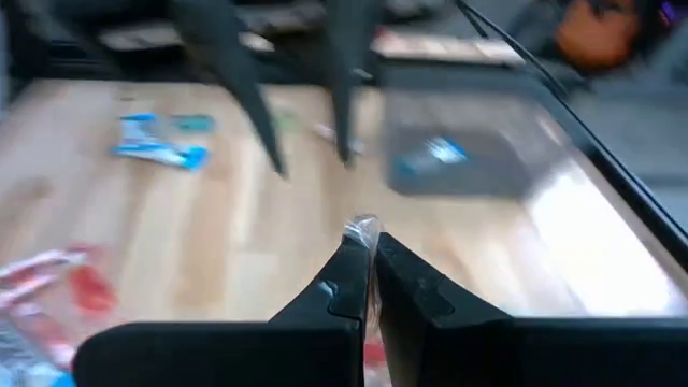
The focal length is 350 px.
The camera sees the point at (89, 138) at a depth of 0.39 m.
Seen from the camera, the point at (620, 195) lies at a depth of 0.41 m.
In this image, the depth of the point at (382, 54) is roughly 0.56 m.
From the lens, the point at (613, 46) is about 2.38 m away.
The point at (210, 174) appears at a camera distance of 0.37 m.
